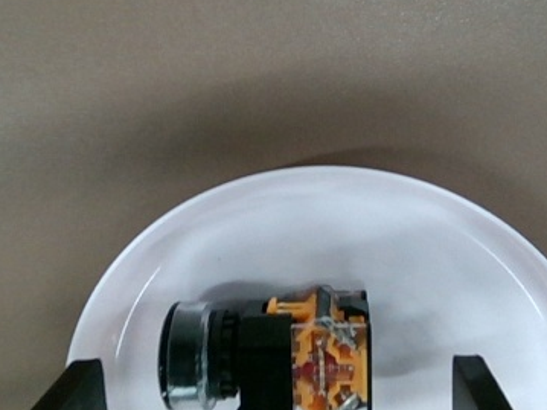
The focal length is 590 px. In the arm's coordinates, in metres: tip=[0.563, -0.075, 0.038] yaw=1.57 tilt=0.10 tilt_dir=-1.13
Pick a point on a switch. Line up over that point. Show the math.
Switch: at (268, 369)
Going straight down, the gripper lands at: (289, 329)
Gap right in the image ≈ -0.006 m
Gap up in the image ≈ -0.012 m
Image right, in the arm's axes = (cos(yaw), sin(yaw)) = (cos(1.57), sin(1.57)) = (0.001, 1.000)
Image up, in the arm's axes = (-sin(yaw), cos(yaw)) = (-1.000, 0.001)
Move = gap right × image right + gap up × image up = -0.006 × (0.001, 1.000) + (-0.012) × (-1.000, 0.001) = (0.012, -0.006) m
Goal = tip + move = (0.563, -0.075) + (0.012, -0.006) = (0.575, -0.081) m
Length of the move = √(0.012² + (-0.006)²) = 0.013 m
Lined up before the move (within 0.02 m)? 0.013 < 0.02, so yes
